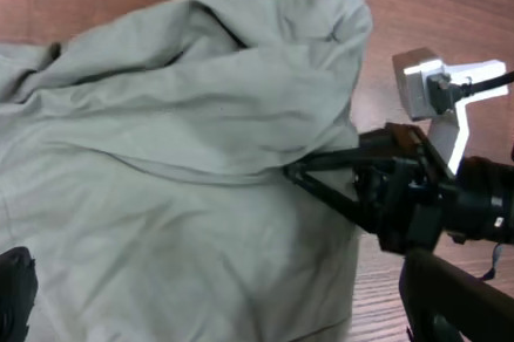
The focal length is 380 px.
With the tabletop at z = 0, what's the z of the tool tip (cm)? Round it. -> 19 centimetres
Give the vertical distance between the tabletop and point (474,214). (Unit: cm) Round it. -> 11 centimetres
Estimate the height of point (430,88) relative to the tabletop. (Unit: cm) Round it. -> 10 centimetres
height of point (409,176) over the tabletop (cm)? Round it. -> 9 centimetres
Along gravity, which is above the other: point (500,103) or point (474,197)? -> point (474,197)
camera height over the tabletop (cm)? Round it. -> 27 centimetres
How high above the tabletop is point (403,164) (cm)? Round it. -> 9 centimetres
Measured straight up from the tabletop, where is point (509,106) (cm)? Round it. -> 0 centimetres
